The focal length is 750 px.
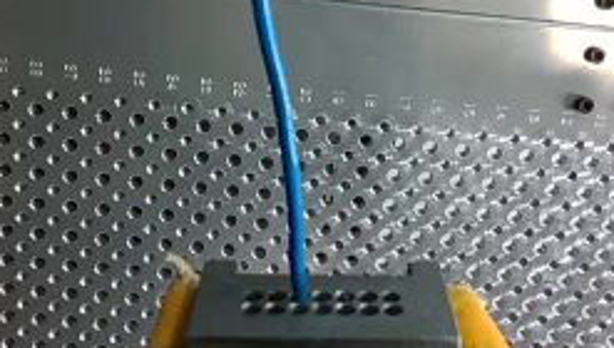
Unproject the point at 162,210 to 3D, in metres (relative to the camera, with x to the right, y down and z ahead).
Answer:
(-0.091, 0.023, 0.471)

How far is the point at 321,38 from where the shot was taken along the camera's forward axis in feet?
1.444

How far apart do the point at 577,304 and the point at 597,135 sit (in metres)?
0.114

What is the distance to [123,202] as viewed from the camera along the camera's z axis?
47.0cm

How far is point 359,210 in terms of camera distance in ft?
1.546

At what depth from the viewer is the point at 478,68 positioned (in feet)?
1.460

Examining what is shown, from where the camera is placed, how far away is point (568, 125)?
1.492 feet

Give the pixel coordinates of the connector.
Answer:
(319, 336)

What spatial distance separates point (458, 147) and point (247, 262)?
0.153 m

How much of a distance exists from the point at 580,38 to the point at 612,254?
5.57 inches

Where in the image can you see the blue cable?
[274,88]

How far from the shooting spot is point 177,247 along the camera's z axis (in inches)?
18.84

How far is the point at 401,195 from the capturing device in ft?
1.536

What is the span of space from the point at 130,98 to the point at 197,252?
0.106 meters

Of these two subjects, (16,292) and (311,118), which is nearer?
(311,118)

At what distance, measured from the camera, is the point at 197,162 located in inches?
18.26

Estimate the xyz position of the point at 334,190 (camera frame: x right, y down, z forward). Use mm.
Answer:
(17, 10, 467)

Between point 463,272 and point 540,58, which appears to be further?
point 463,272
